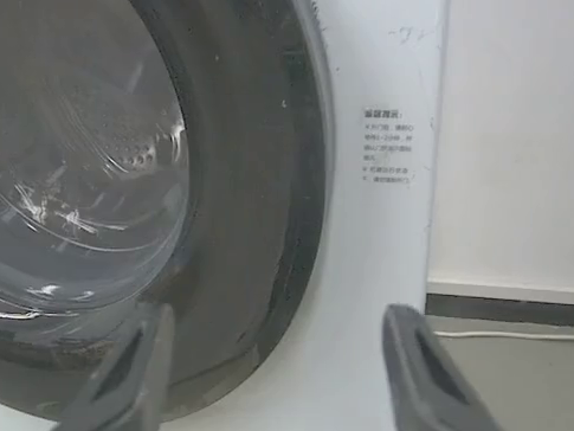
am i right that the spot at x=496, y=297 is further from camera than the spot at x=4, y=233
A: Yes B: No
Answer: A
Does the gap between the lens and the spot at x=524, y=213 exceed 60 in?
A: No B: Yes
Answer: A
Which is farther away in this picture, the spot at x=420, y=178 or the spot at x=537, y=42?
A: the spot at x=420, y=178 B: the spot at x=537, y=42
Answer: B
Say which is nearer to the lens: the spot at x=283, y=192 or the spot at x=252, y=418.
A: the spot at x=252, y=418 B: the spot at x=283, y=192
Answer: B
